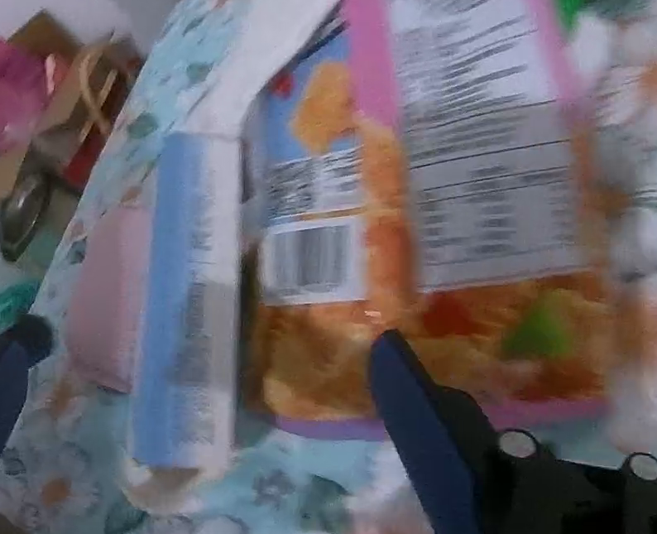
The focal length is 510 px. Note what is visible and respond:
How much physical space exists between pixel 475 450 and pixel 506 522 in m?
0.017

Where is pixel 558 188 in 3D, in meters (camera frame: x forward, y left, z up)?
(0.156, -0.077, 0.023)

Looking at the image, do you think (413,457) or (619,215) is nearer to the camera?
(413,457)

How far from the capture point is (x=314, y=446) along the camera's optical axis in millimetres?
188

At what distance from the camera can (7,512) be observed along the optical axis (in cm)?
24.4

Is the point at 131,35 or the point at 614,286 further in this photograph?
the point at 131,35

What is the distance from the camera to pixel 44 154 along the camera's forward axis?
0.915 metres

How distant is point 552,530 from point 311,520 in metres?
0.127

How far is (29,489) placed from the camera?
244 mm

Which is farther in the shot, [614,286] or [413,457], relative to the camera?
[614,286]

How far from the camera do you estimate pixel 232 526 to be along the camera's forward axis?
183 millimetres

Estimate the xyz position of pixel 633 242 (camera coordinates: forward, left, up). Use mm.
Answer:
(151, -105, 5)

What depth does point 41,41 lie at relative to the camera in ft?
3.123

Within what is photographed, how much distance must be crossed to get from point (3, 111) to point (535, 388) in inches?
44.76

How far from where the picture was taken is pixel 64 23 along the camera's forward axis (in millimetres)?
987

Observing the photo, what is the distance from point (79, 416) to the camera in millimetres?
248

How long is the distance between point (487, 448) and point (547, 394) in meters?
0.081

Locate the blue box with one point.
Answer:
(190, 293)
